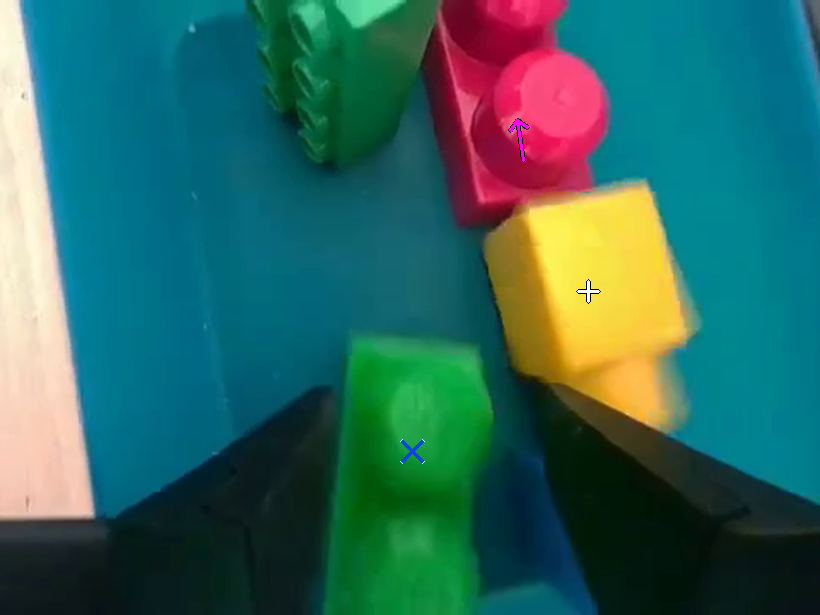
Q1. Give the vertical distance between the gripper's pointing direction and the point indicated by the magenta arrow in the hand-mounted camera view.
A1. 52 mm up in the tool frame.

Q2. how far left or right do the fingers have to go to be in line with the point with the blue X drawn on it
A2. 5 mm left, more or less.

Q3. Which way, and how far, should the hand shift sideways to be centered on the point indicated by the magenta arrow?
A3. 19 mm right.

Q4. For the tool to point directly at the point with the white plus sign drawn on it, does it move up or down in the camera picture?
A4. Go up to aim at the point with the white plus sign drawn on it.

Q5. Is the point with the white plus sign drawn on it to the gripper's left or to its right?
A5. It's right for the point with the white plus sign drawn on it.

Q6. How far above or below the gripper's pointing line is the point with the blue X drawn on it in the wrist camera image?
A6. Estimate: 5 mm down.

